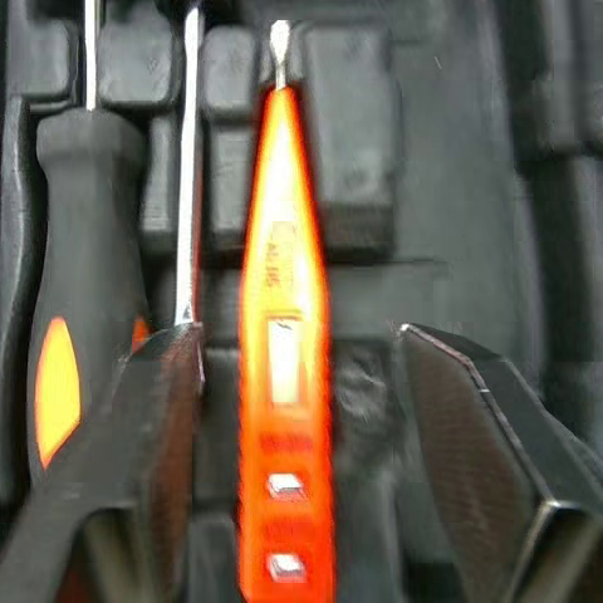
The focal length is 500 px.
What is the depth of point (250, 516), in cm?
9.5
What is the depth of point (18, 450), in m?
0.104
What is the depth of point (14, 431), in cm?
10.4
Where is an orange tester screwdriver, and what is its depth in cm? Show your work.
Pixel: (285, 408)
Edge pixels: (240, 312), (328, 312)
Span in the image = 328 − 240 = 88 px
Physical span ≈ 1.8 cm
Distance = focal length × physical span / span in the image = 500 × 1.8 / 88 = 10.2 cm
